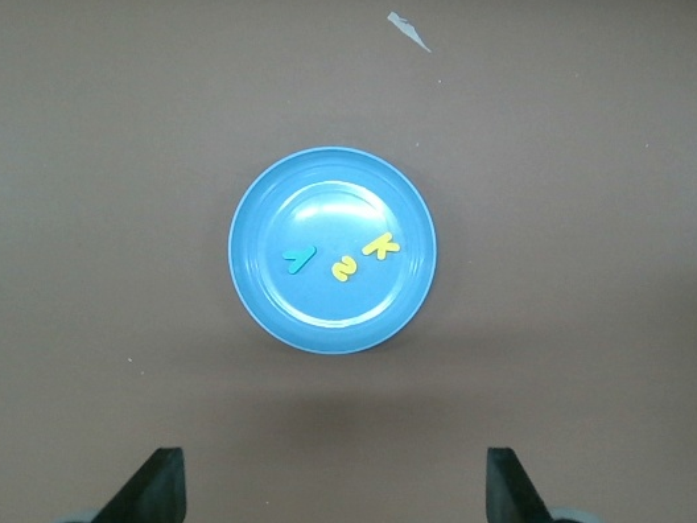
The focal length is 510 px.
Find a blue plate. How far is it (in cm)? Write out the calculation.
Position in the image: (331, 242)
Edges: (229, 250), (436, 250)
Apparent size = 436 - 229 = 207 px
True size: about 19.7 cm
Distance from the camera = focal length * true size / apparent size = 510 * 19.7 / 207 = 48.5 cm
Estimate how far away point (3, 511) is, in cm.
51.8
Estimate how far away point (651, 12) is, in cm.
50.1
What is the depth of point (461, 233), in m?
0.510
